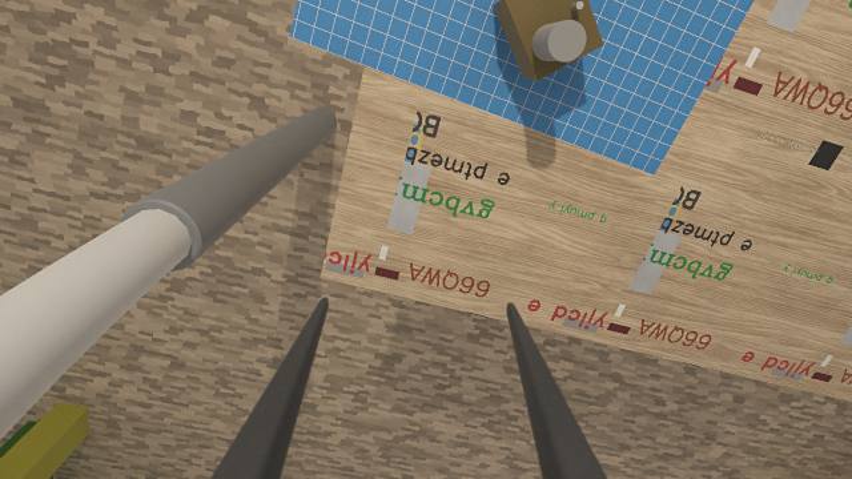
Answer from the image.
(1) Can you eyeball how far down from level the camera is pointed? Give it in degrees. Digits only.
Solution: 67
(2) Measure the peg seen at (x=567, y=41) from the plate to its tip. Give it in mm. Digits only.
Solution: 53
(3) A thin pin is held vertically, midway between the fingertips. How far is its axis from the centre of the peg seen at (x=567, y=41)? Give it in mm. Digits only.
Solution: 148
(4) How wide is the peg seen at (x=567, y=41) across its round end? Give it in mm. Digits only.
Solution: 30
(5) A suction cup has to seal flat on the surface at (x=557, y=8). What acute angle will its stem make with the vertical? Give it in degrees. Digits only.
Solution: 0
